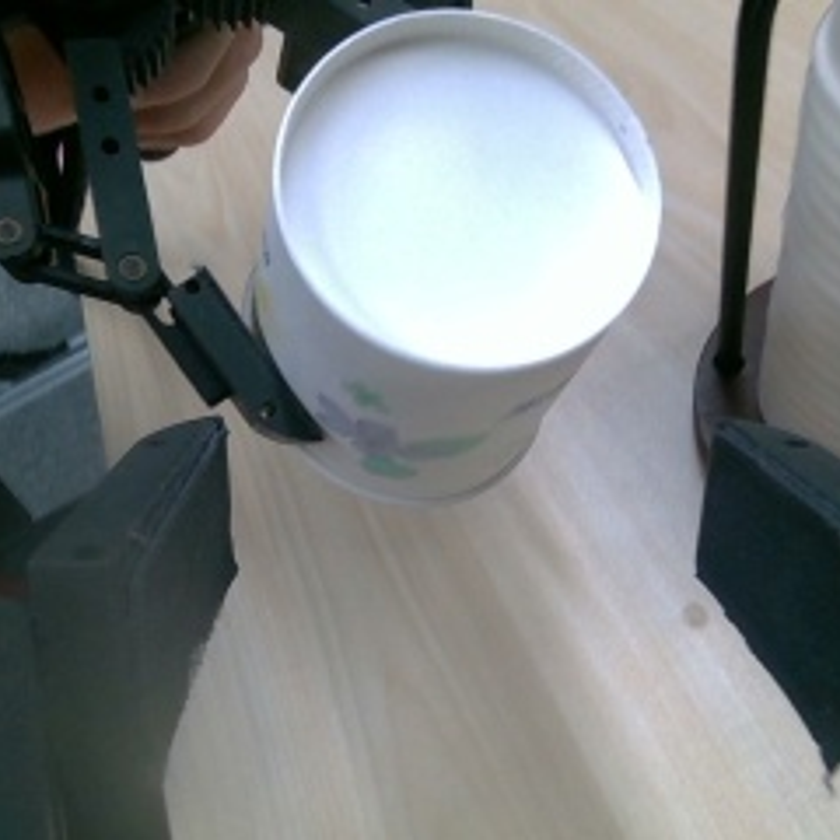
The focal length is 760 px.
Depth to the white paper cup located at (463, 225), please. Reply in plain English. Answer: In camera coordinates, the white paper cup located at (463, 225) has a depth of 11 centimetres.
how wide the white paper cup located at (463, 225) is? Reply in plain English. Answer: The white paper cup located at (463, 225) has a width of 5 centimetres.
